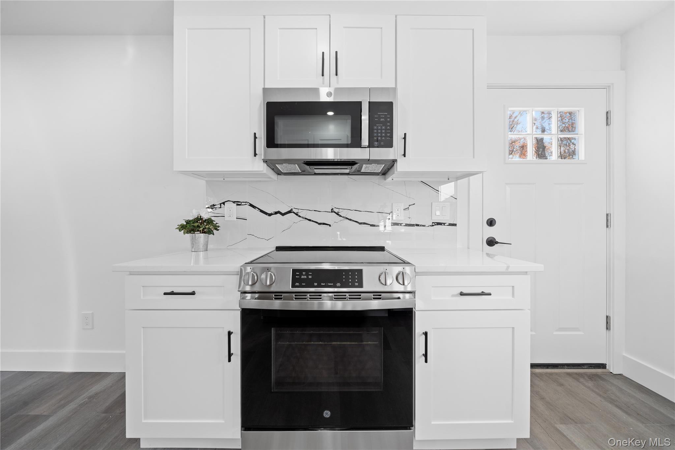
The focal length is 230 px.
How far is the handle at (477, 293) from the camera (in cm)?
99.3
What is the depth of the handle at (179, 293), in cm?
99.3
